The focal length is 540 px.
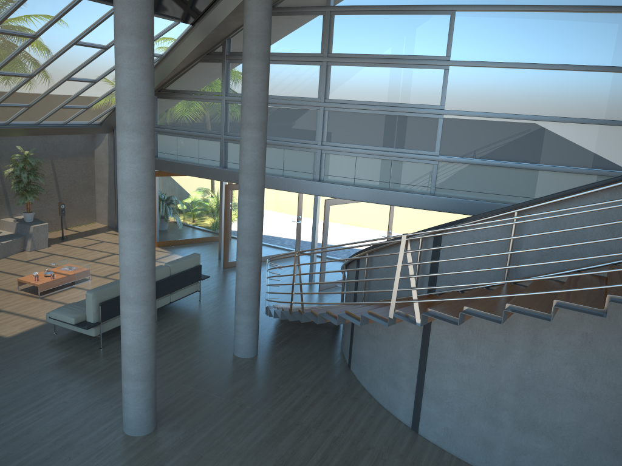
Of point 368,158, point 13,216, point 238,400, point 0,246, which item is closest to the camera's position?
point 238,400

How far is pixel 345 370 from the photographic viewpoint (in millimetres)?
8084

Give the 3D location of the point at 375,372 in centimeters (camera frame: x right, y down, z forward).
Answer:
(88, 189, 729)

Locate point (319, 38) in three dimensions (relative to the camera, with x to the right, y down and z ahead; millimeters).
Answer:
(179, -3967, 10976)

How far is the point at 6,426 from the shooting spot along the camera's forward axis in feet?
20.5

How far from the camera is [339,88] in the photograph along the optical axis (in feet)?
36.1

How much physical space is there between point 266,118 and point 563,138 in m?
5.64

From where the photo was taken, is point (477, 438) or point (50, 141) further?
point (50, 141)

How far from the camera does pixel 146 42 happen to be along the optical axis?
5283mm

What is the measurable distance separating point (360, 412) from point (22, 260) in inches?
356

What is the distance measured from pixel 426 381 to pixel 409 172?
208 inches

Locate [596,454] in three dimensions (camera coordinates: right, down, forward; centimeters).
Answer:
(281, 218, 530)

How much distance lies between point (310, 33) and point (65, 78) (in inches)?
197

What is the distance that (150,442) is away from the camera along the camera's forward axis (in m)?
6.14

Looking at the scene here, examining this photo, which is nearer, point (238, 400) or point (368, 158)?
point (238, 400)

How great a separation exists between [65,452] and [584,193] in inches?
233

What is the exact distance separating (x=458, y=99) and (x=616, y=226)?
5.82m

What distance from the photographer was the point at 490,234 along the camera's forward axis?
5574 millimetres

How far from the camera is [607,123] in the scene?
9436 millimetres

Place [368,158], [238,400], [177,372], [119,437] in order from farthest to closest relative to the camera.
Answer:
[368,158] → [177,372] → [238,400] → [119,437]

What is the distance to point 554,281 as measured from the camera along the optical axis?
4995mm

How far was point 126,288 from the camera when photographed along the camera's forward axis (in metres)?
5.81

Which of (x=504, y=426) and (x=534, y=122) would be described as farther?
(x=534, y=122)
